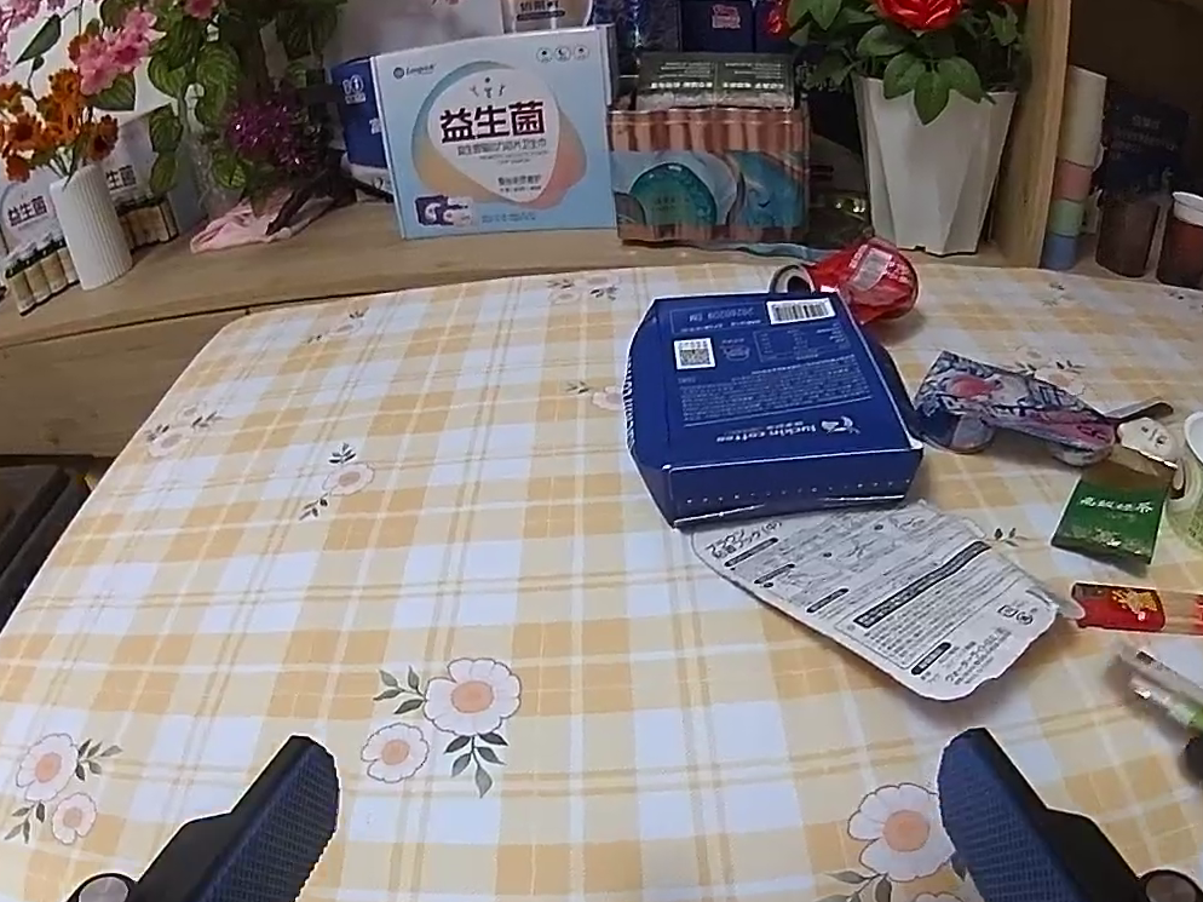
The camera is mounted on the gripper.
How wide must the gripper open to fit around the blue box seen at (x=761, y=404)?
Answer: ~0.139 meters
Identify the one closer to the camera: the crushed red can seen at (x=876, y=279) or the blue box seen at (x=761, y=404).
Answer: The blue box
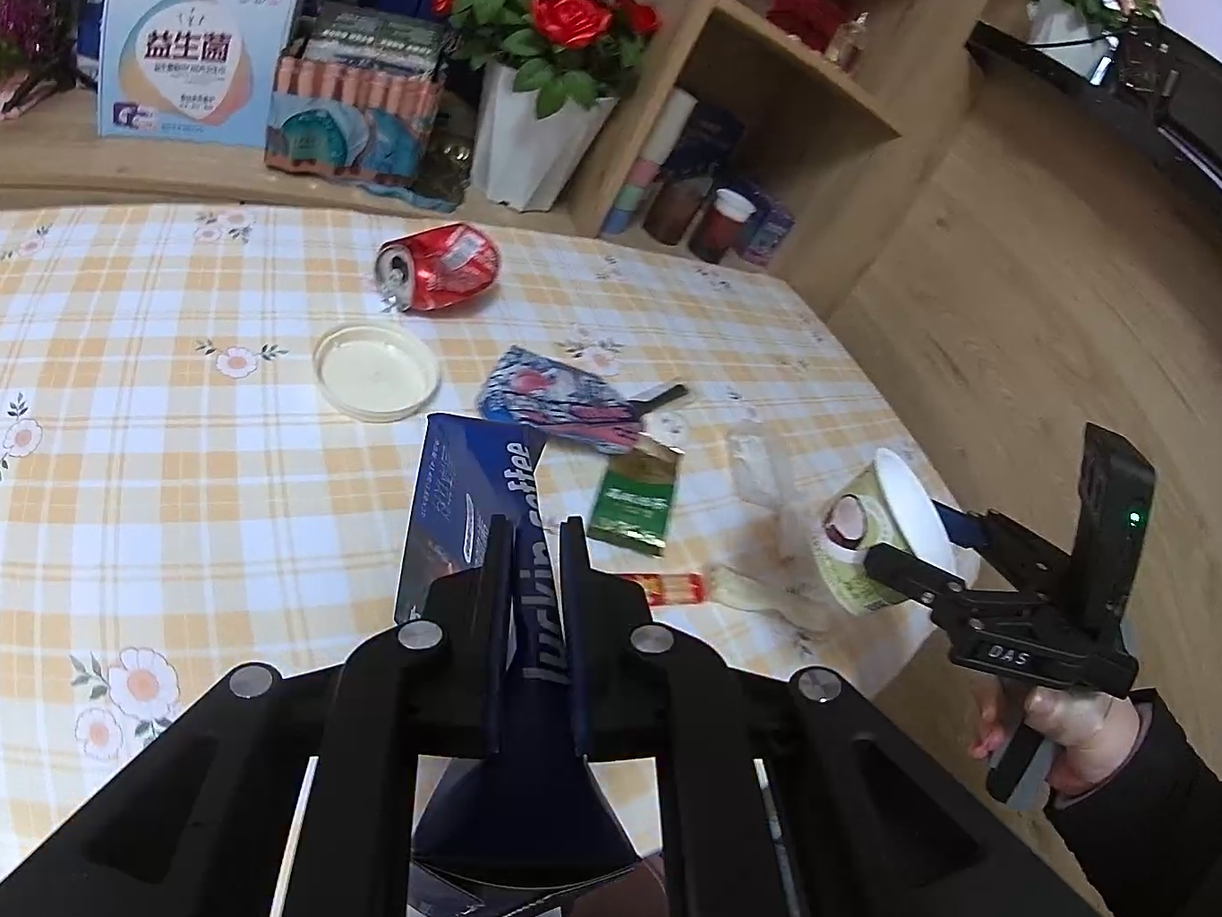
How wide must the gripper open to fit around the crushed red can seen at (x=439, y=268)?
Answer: ~0.107 meters
